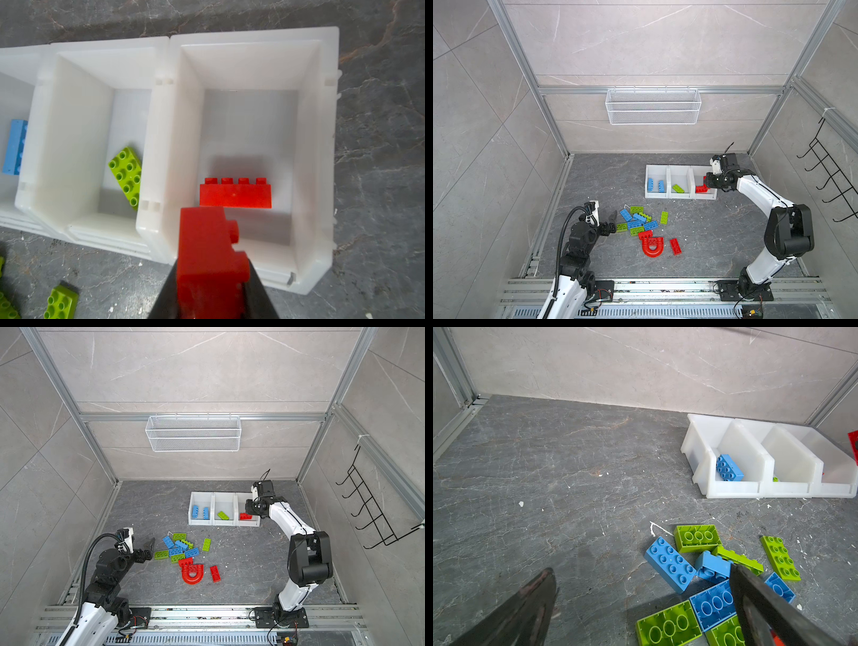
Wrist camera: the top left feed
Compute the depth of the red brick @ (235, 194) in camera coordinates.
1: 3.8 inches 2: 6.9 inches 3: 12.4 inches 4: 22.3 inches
2
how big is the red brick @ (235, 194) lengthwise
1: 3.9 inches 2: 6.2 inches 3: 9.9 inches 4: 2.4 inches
4
